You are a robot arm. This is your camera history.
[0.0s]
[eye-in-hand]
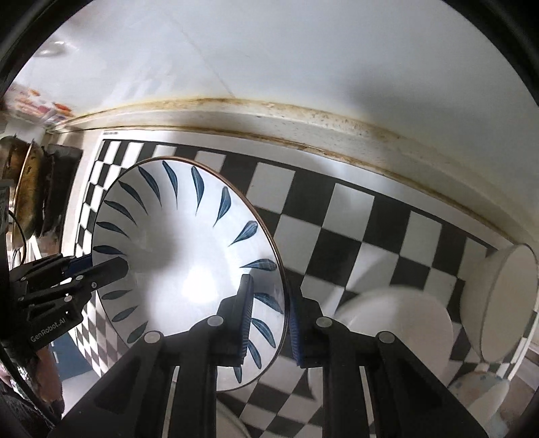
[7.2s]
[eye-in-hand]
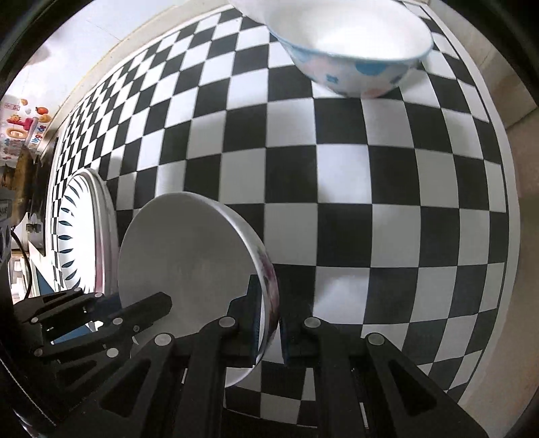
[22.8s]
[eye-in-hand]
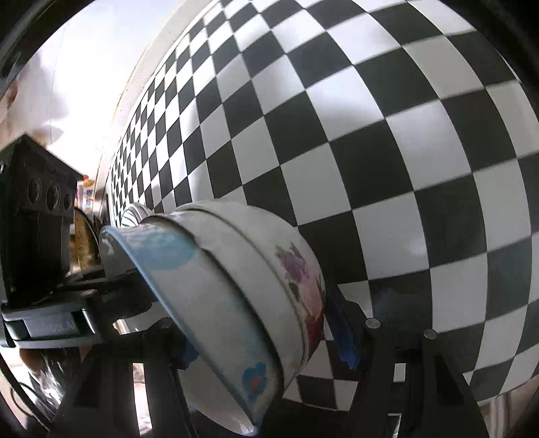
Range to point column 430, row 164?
around 84mm
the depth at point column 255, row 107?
around 152mm
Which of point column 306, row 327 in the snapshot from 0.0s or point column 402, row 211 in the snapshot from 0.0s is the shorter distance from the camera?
point column 306, row 327 in the snapshot from 0.0s
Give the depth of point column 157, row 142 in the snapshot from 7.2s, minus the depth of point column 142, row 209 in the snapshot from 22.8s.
-54mm
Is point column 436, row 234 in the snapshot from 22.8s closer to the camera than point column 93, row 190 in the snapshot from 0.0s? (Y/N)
Y
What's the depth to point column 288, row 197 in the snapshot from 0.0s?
around 241mm
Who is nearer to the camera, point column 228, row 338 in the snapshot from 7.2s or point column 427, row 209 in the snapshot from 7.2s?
point column 228, row 338 in the snapshot from 7.2s
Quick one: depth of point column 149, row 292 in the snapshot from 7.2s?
around 147mm
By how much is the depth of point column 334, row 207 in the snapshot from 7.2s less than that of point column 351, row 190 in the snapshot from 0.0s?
52mm
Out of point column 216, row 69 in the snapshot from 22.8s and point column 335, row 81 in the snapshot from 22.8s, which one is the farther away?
point column 216, row 69 in the snapshot from 22.8s
